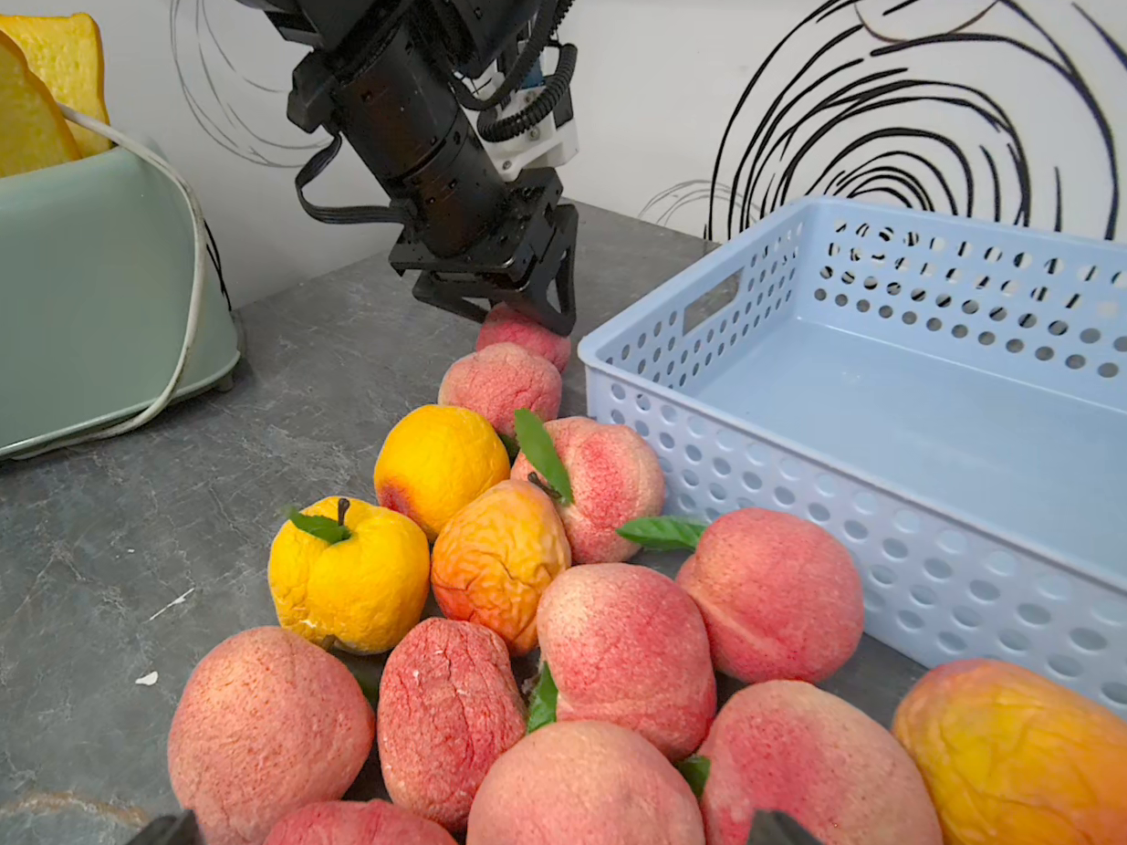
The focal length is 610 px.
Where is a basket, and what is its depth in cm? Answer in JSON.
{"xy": [1035, 410], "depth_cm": 35.6}
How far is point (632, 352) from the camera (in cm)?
33.8
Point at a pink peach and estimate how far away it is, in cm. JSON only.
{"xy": [621, 626], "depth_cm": 20.8}
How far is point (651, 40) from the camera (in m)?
0.609
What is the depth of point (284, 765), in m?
0.206
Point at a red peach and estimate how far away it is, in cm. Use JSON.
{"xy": [774, 584], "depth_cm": 22.1}
